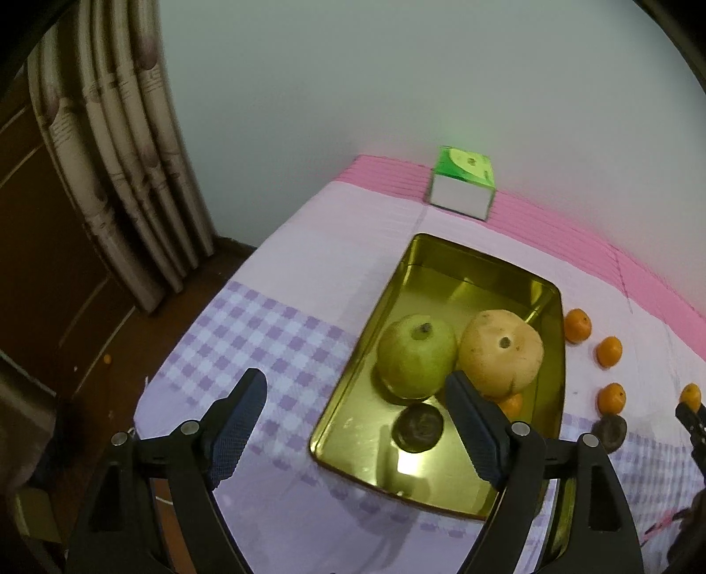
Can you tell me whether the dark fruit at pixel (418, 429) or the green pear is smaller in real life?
dark fruit
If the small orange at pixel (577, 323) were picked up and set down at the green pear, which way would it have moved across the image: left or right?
left
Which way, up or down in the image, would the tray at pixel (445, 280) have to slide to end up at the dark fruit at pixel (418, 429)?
down
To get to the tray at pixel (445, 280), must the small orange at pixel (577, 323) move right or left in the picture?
left
